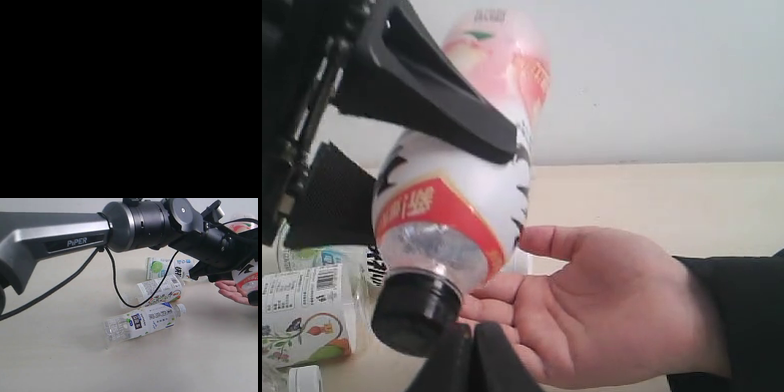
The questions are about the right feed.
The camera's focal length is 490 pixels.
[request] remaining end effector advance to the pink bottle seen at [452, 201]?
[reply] Approx. 0.050 metres.
